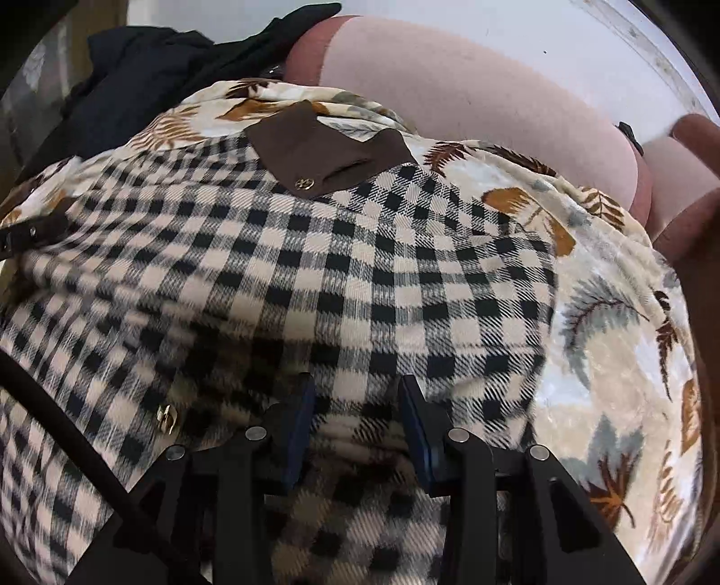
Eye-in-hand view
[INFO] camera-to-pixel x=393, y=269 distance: 16.1 cm.
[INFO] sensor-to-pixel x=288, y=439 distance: 7.6 cm.
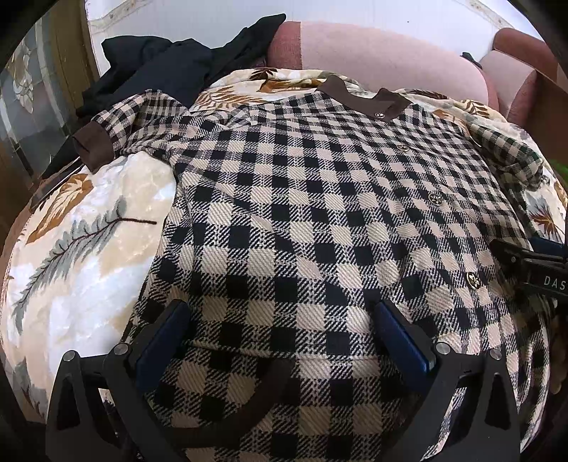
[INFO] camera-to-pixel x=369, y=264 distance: 12.7 cm.
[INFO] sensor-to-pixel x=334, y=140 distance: 22.9 cm.
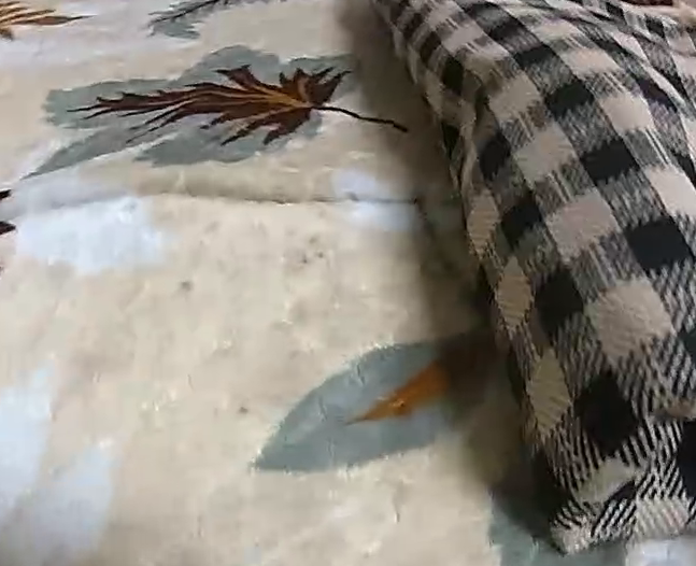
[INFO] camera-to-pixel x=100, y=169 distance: 21.0 cm.
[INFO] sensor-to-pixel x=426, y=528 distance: 13.3 cm.
